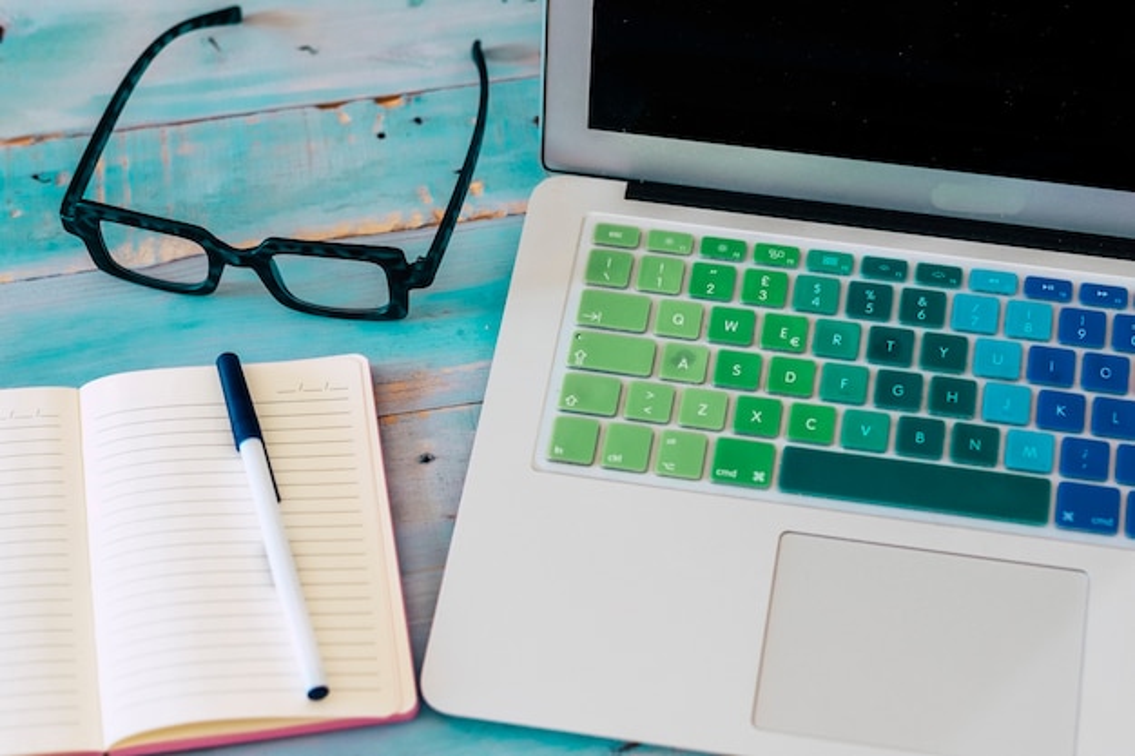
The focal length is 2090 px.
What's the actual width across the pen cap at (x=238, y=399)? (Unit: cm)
0.9 cm
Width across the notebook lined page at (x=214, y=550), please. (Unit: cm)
9.9 cm
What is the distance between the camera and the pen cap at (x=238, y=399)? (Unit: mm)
743 mm
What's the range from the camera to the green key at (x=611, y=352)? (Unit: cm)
75.0 cm
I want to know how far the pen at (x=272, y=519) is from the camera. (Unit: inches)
28.3 in
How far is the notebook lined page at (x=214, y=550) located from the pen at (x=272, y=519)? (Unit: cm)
2.3 cm
